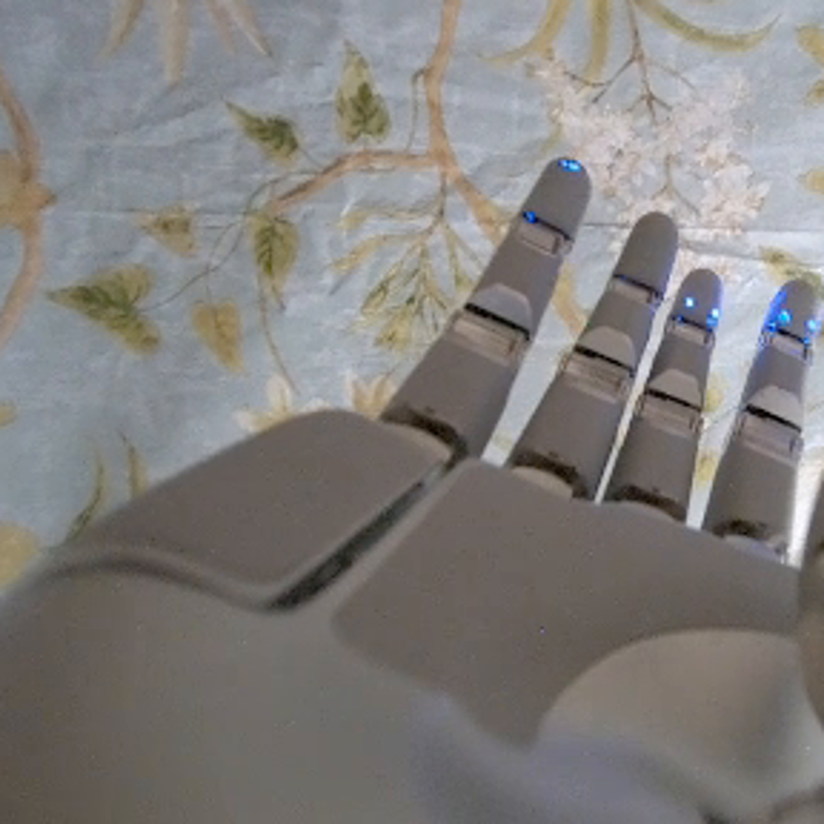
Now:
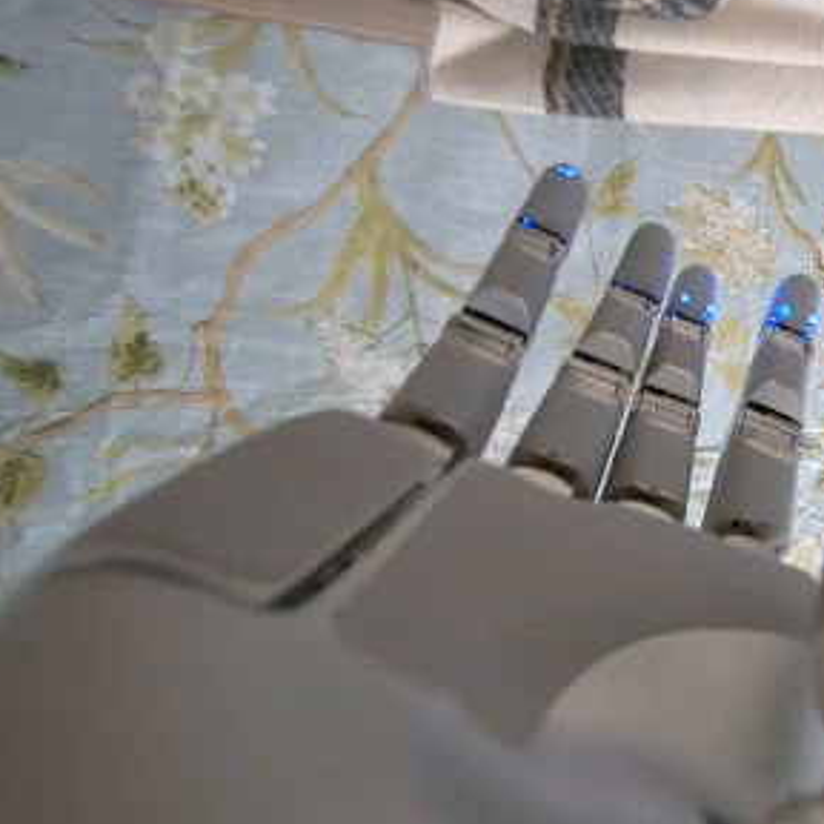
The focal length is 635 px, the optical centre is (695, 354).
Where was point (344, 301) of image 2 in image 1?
[564, 43]
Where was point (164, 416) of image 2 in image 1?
[396, 182]
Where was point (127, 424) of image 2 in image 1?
[362, 191]
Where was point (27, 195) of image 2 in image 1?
out of view
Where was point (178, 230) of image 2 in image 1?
out of view
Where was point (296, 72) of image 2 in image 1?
out of view
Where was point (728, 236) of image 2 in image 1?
out of view
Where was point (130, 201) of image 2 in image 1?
out of view
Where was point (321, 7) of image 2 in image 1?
out of view
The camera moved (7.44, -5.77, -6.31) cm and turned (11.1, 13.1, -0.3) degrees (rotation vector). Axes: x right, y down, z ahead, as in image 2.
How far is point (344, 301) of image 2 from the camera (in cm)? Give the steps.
Same point in image 1: (564, 43)
Lens distortion: small, but non-square pixels can throw off triangulation
Estimated depth ≈ 40.4 cm
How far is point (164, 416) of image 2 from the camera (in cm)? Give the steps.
Same point in image 1: (396, 182)
Lens distortion: small, but non-square pixels can throw off triangulation
Estimated depth ≈ 37.6 cm
